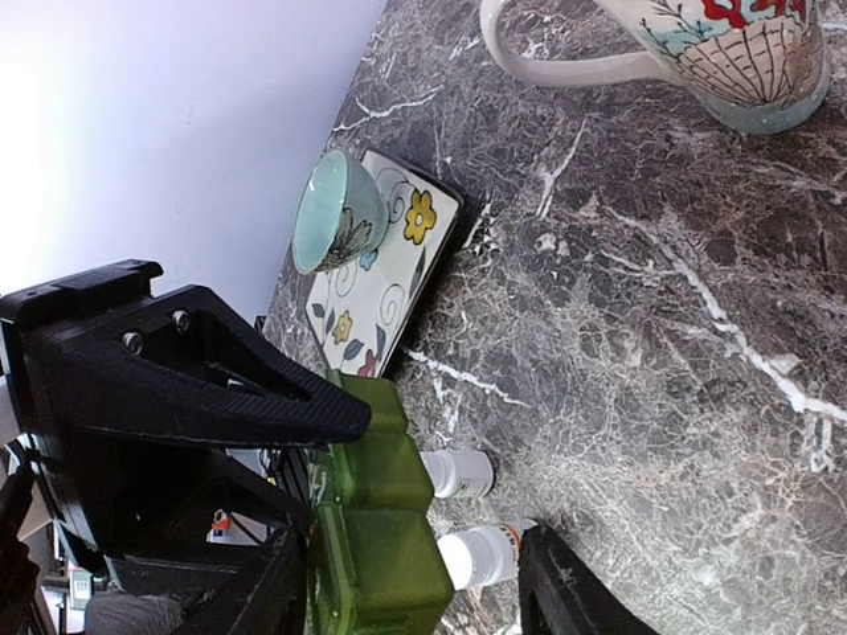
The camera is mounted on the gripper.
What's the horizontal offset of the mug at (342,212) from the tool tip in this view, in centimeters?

left: 5.6 cm

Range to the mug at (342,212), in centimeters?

35.1 cm

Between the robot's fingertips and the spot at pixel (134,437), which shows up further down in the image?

the robot's fingertips

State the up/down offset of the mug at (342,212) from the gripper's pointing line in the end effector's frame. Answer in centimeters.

up: 1.2 cm

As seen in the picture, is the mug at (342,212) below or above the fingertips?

above

